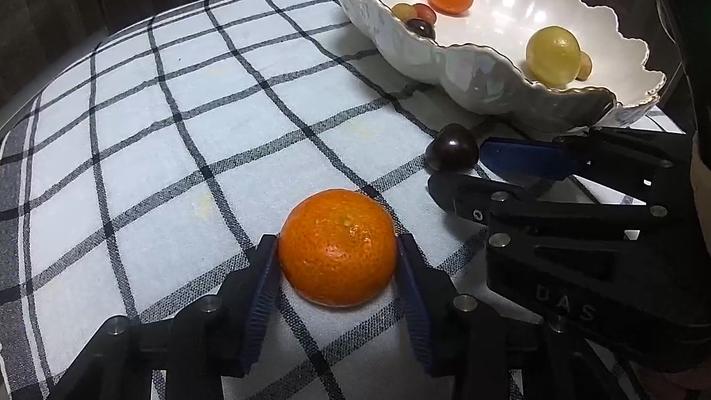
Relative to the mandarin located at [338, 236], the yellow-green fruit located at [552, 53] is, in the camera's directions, 15.9 centimetres to the right, 10.3 centimetres up and 8.7 centimetres forward.
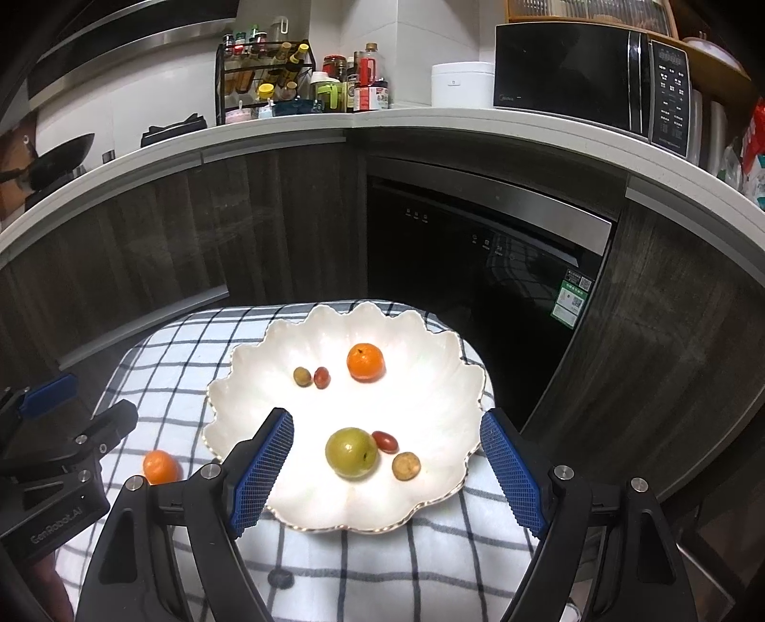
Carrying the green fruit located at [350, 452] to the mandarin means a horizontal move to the left in the frame.
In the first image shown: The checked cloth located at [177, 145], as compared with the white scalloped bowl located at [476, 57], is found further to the left in the image.
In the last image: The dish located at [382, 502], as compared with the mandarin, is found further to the right in the image.
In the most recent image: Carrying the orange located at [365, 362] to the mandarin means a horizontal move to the left in the frame.
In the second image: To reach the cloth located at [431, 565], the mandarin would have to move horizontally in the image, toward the right.
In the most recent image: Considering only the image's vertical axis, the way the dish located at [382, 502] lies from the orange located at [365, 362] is down.
